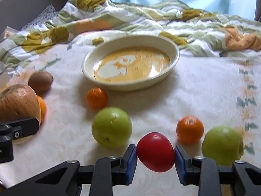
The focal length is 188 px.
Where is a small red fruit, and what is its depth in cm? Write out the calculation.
Position in the image: (155, 155)
Endpoints: (146, 135), (166, 171)
Size in pixels = √((166 − 146)² + (171 − 135)²) = 41 px
Physical size ≈ 3.1 cm
Depth = focal length × physical size / size in pixels = 188 × 3.1 / 41 = 14.2 cm
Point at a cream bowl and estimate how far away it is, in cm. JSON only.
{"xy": [174, 61], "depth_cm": 33.0}
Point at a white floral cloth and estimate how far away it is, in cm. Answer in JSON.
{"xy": [214, 91], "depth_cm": 31.6}
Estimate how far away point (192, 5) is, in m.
1.387
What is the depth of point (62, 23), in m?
1.079
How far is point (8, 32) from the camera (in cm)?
91.5
